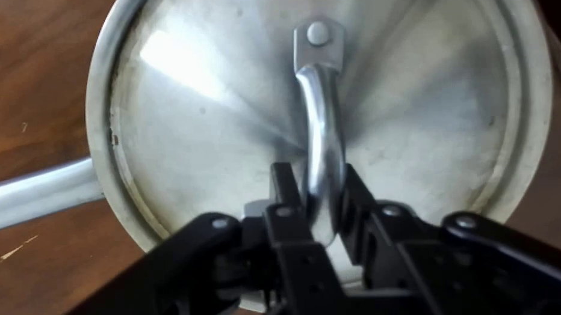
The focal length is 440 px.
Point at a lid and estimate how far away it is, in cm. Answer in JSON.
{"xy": [445, 85], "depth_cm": 17.5}
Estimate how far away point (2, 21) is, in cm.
27.9
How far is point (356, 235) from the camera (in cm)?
14.1
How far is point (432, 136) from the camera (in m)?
0.180
